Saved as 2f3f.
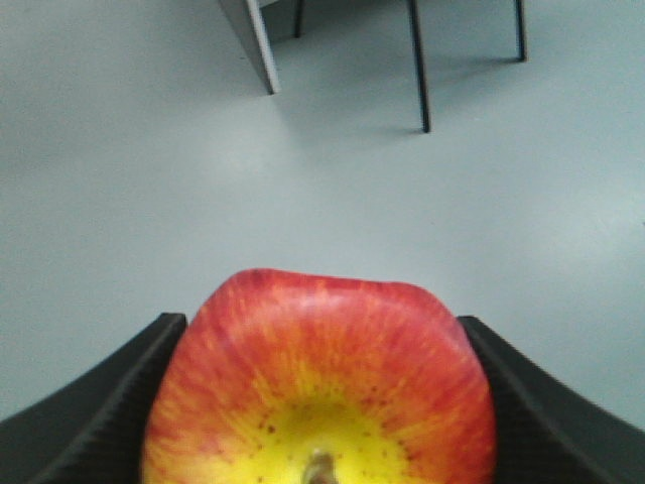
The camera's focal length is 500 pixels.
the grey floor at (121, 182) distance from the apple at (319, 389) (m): 1.35
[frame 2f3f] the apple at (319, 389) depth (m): 0.10
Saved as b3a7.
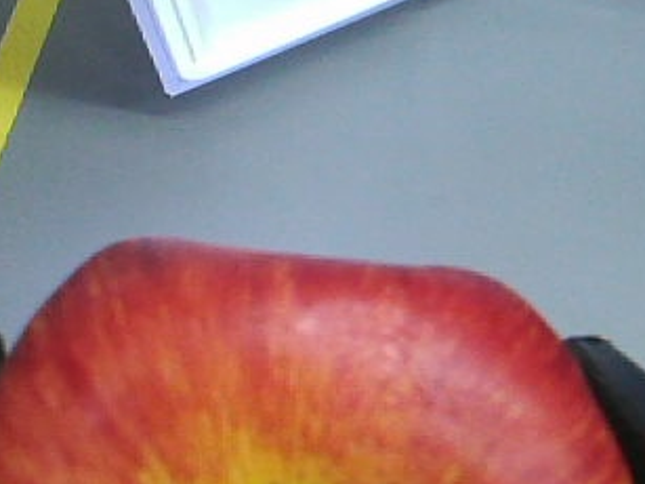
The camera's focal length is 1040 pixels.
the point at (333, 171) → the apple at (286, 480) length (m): 1.09
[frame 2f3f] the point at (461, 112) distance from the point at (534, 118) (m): 0.19
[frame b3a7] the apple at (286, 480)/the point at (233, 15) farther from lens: point at (233, 15)
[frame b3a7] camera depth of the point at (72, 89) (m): 1.24
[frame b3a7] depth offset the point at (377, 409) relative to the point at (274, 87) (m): -1.13
